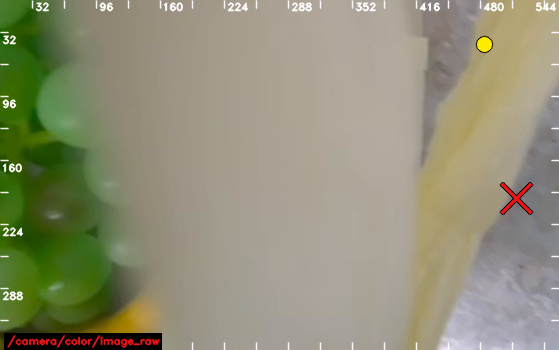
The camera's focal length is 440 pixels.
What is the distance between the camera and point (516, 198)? About 0.114 metres.
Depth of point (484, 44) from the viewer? About 0.110 metres.
